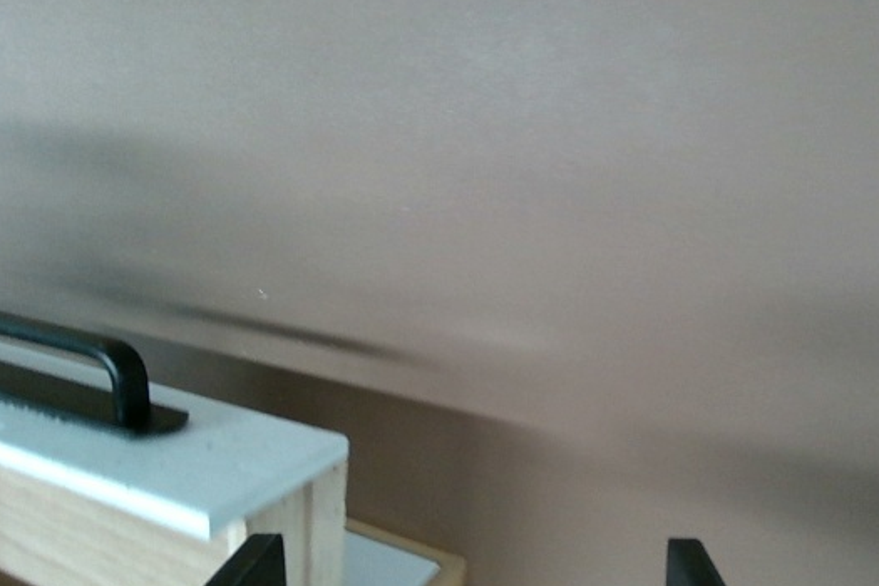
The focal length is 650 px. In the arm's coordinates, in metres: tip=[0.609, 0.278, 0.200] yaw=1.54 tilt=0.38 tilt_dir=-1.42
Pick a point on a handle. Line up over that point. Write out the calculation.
Handle: pixel (131, 409)
Where the gripper would land: (637, 365)
Error right in the picture ≈ -0.174 m
Error up in the picture ≈ 0.006 m (measured in the arm's xy plane; from this camera angle, the point appears below the landing spot)
Picture right, in the arm's axes = (cos(yaw), sin(yaw)) = (cos(1.54), sin(1.54)) = (0.031, 1.000)
Picture up, in the arm's axes = (-sin(yaw), cos(yaw)) = (-1.000, 0.031)
Move = error right × picture right + error up × picture up = -0.174 × (0.031, 1.000) + 0.006 × (-1.000, 0.031) = (-0.011, -0.174) m
Goal = tip + move = (0.609, 0.278) + (-0.011, -0.174) = (0.598, 0.104) m
Distance to move = √((-0.011)² + (-0.174)²) = 0.174 m
Lined up to begin with (within 0.02 m)? 0.174 ≥ 0.02, so no
